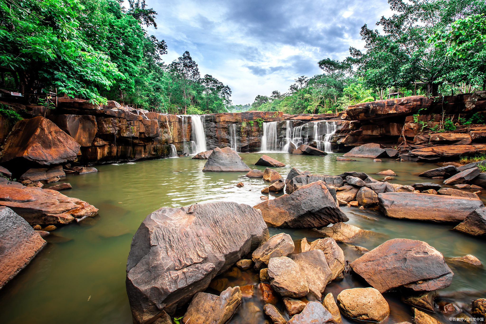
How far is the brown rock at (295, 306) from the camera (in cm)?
197.2
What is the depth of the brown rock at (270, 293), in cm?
219.1
